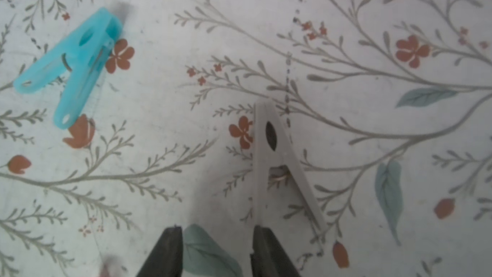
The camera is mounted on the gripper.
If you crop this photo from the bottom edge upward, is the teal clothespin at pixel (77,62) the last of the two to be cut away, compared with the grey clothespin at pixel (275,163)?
Yes.
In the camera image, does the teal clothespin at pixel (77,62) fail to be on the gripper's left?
No.
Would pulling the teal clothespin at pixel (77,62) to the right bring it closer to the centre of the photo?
Yes.
